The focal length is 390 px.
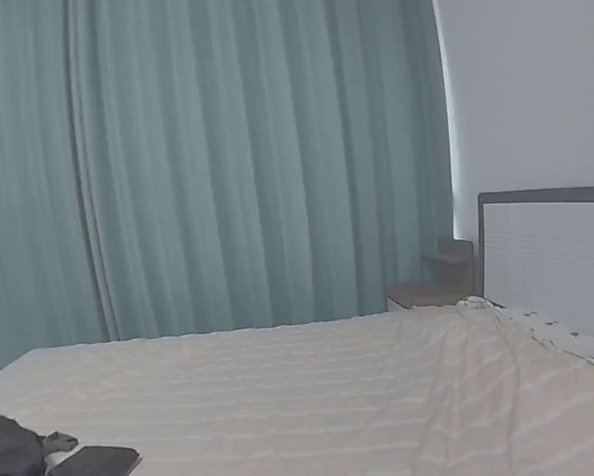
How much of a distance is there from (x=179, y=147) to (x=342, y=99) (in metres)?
0.777

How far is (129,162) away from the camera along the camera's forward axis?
1.758 metres

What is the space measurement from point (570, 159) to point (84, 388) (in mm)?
1574

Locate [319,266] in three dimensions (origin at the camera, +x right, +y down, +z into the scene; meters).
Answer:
(0.104, 0.130, 1.838)

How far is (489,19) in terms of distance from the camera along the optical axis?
1.340 m

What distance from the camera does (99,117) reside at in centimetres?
174.3

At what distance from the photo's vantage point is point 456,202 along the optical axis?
179.0 cm

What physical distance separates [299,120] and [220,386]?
1266 millimetres

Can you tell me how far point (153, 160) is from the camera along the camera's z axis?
176.0 cm

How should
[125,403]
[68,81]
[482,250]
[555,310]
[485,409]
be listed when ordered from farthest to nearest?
[68,81] → [482,250] → [555,310] → [125,403] → [485,409]

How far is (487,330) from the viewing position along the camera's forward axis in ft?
2.969

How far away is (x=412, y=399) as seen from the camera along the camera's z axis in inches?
30.61

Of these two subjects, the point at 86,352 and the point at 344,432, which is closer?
the point at 344,432

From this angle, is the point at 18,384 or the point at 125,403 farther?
the point at 18,384

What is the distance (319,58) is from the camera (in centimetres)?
178.1

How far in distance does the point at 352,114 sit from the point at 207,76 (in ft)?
2.250

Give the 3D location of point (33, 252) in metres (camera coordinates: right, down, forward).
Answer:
(-1.349, 0.021, 1.759)

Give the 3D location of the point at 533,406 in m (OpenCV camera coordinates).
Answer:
(0.427, 0.277, 0.580)

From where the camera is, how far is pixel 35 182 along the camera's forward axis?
5.678 feet

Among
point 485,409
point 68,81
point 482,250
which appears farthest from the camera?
point 68,81

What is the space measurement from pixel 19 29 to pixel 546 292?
260.4 cm

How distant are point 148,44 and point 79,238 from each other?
0.980 metres

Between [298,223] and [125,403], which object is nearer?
[125,403]
